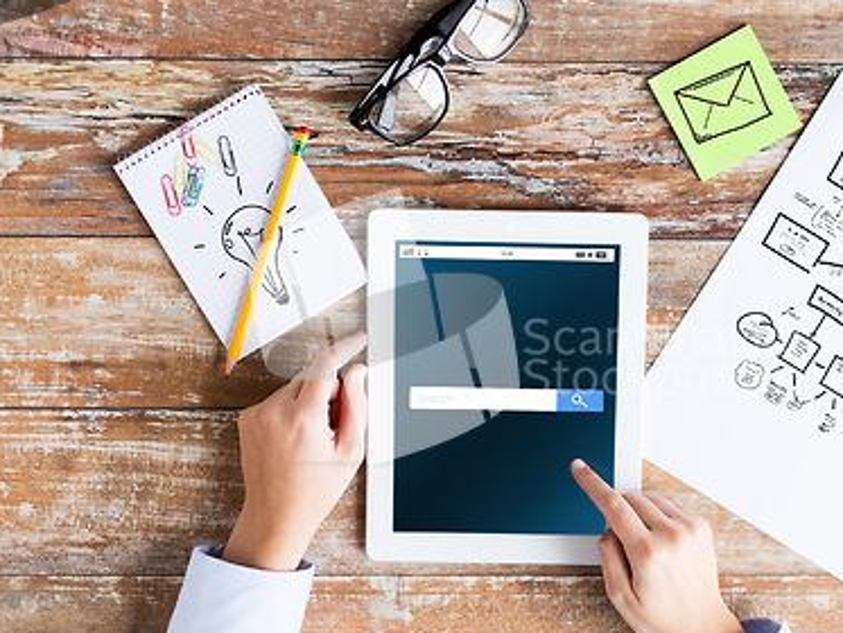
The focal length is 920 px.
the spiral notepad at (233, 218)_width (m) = 0.108
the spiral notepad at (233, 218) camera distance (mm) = 605
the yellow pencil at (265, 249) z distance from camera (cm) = 59.8
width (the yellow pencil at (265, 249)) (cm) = 0.7
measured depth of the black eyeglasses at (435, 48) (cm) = 59.1
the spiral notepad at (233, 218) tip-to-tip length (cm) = 15.3
